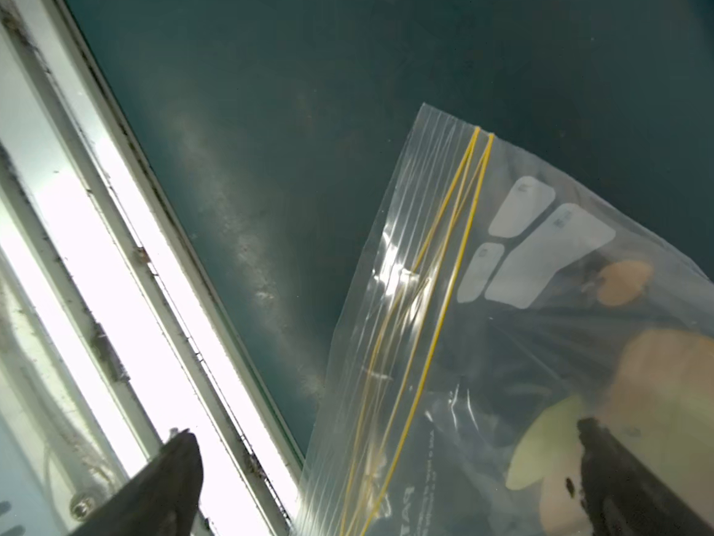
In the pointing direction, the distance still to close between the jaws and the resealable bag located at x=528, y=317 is ten centimetres.
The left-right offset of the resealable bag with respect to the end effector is seven centimetres right.
